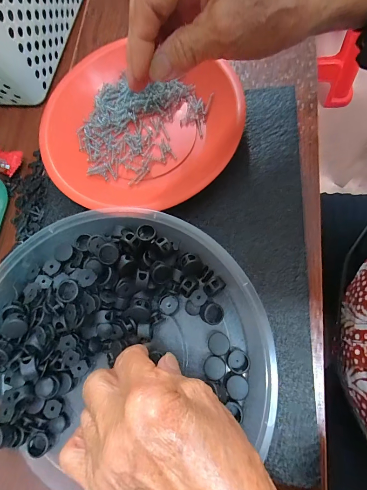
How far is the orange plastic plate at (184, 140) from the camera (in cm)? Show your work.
Edge pixels: (40, 124), (244, 124)
True span ≈ 20.1 cm
Span in pixels = 244 − 40 = 204 px
Focal length ≈ 270 px
Distance from the camera = focal length × true span / span in pixels = 270 × 20.1 / 204 = 26.6 cm
